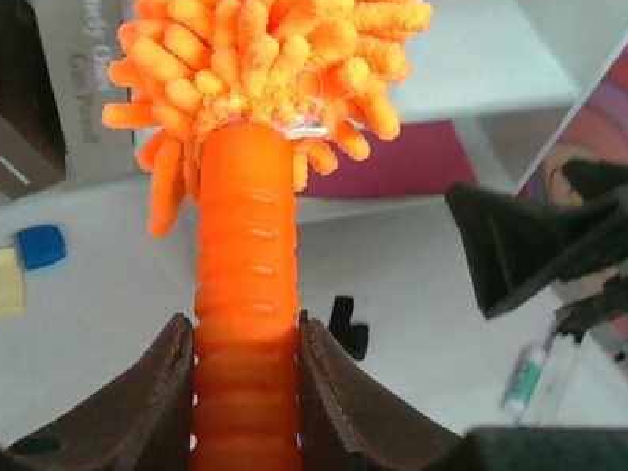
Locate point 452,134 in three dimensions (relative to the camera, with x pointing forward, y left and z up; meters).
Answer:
(0.661, -0.142, 0.104)

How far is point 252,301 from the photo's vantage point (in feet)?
0.436

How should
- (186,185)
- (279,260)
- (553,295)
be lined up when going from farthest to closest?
(553,295) > (186,185) > (279,260)

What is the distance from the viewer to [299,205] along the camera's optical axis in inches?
22.85

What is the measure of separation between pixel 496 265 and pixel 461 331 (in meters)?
0.373

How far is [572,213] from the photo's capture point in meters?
0.276

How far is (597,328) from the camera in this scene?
2.445ft

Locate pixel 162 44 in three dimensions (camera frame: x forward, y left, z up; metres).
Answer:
(0.157, 0.039, 0.049)

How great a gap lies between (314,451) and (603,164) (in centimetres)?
34.3

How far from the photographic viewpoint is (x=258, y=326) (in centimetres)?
13.1

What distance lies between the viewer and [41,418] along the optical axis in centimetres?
55.3

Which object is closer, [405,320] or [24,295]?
[24,295]

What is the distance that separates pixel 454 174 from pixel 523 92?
4.58 inches

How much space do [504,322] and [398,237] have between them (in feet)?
0.493

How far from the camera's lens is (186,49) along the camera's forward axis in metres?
0.151

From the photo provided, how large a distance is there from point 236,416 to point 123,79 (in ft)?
0.317

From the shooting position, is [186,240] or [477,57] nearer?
[477,57]

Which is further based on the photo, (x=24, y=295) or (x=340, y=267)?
(x=340, y=267)

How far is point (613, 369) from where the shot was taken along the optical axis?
0.694 metres

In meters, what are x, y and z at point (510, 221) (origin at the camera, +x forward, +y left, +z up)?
(0.318, -0.097, 0.007)

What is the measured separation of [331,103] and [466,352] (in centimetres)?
56.1

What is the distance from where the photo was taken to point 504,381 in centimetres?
66.1

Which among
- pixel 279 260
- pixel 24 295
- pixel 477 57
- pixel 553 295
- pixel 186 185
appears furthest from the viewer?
pixel 553 295
